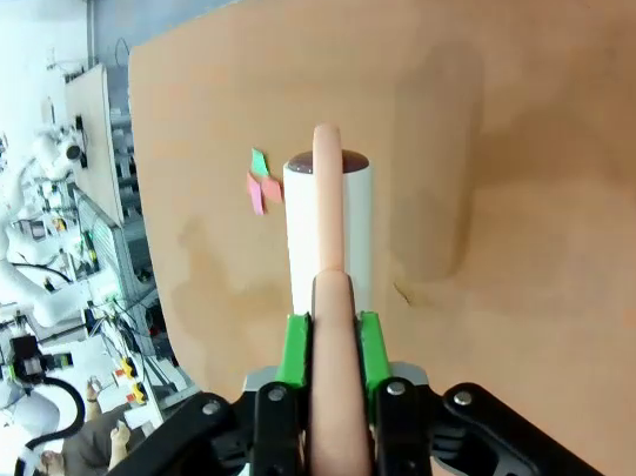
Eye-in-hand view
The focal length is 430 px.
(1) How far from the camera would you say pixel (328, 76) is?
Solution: Roughly 11 inches from the viewpoint.
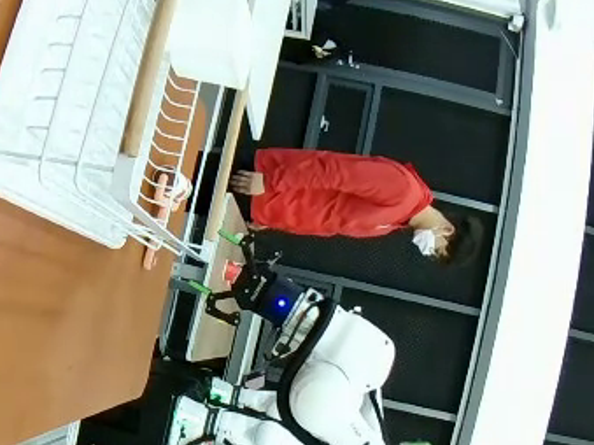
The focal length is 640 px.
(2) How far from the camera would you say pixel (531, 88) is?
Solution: Roughly 149 inches from the viewpoint.
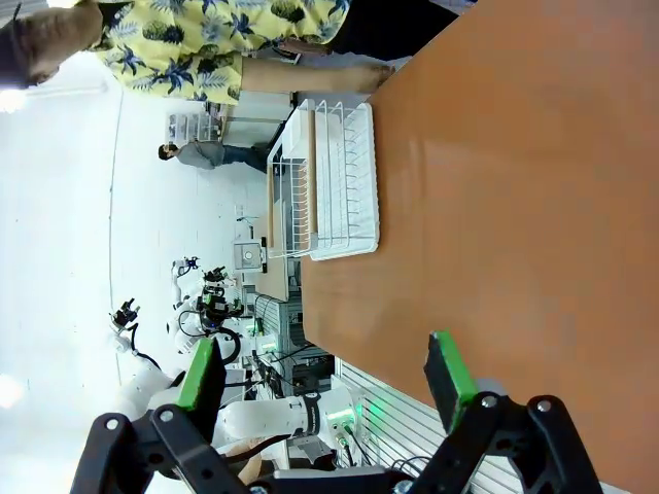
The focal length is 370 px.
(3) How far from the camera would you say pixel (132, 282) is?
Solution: Roughly 189 inches from the viewpoint.
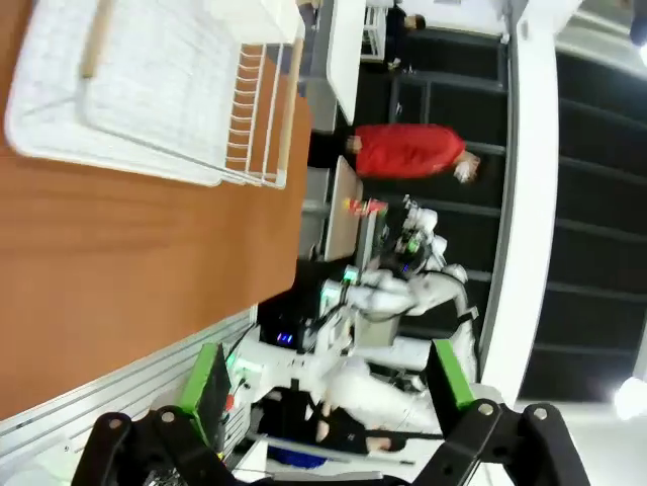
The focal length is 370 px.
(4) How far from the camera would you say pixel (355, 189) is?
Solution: Roughly 96 inches from the viewpoint.
